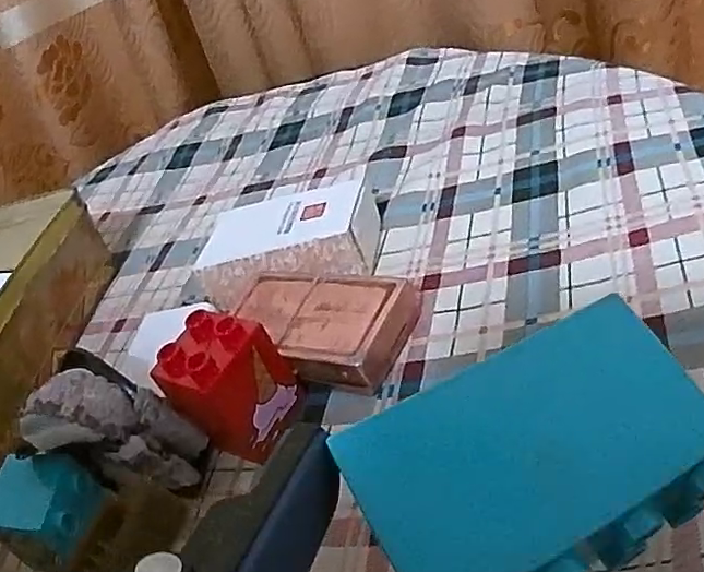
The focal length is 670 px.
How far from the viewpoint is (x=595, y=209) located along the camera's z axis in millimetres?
247

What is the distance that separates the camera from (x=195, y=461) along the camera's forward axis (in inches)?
9.02

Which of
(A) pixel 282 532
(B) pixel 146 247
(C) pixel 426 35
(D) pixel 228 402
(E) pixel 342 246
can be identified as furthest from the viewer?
(C) pixel 426 35

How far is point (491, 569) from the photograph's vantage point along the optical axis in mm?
96

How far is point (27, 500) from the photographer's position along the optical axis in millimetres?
202

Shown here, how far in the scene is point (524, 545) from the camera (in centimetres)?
9.7

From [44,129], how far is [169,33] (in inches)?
6.59

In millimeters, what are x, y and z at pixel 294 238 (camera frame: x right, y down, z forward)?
(-24, -19, 273)

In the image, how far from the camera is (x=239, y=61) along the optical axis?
542mm

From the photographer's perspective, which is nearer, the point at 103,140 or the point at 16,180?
the point at 103,140

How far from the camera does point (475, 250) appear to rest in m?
0.261

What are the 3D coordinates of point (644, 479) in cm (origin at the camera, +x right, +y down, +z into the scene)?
(4.6, 3.2, 9.8)

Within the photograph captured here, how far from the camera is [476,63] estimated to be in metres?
0.391

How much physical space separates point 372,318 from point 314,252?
0.052 m

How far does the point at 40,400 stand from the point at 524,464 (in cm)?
17.2

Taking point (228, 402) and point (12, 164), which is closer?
point (228, 402)

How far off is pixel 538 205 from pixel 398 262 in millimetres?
62

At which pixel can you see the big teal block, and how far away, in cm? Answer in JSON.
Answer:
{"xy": [534, 467], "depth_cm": 10.5}

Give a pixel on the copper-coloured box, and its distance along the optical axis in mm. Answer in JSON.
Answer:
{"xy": [332, 320], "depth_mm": 236}
